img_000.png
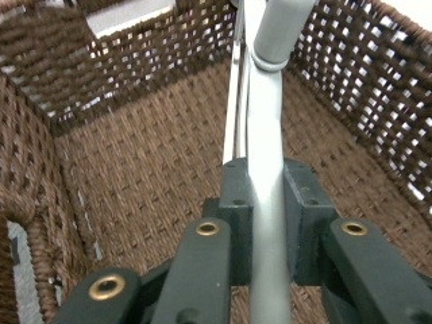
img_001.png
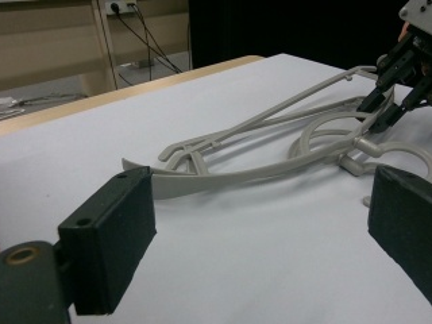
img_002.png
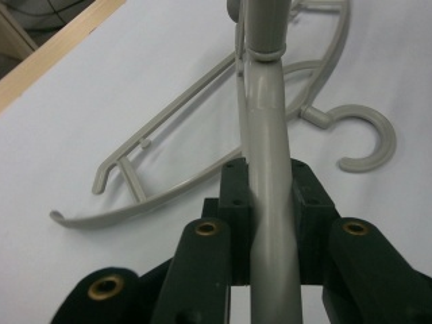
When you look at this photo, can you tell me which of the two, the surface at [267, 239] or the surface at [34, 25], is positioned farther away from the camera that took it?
The surface at [34, 25].

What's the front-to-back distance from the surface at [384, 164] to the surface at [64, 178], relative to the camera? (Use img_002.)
6.5 centimeters.

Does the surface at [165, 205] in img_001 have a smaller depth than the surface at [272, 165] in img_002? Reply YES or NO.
NO.

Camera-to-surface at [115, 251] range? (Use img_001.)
7.5 centimeters.

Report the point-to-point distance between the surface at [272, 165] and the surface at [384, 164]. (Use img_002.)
17.7 centimeters.

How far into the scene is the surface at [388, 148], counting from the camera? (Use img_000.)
22.8 centimeters.

